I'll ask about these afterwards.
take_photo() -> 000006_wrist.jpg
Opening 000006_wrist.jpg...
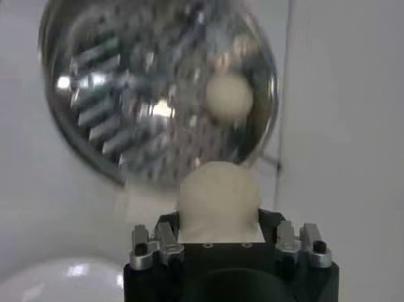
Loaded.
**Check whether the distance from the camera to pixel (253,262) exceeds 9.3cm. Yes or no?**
yes

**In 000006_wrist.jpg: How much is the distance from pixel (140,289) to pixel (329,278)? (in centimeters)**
9.8cm

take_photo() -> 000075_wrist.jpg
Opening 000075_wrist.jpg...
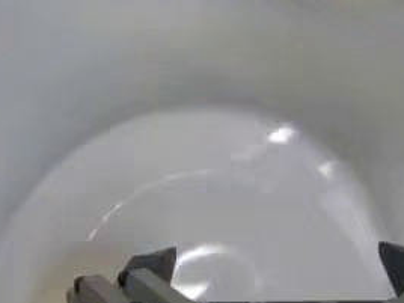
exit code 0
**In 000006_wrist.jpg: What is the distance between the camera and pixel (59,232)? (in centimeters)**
44.0cm

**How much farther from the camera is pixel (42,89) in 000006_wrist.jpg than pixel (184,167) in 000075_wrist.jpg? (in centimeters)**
7.2cm

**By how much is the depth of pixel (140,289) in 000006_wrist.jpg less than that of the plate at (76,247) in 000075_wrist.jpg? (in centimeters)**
25.1cm

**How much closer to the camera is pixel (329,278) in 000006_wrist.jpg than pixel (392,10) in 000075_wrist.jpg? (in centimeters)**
28.4cm

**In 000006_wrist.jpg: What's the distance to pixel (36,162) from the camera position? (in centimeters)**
44.5cm

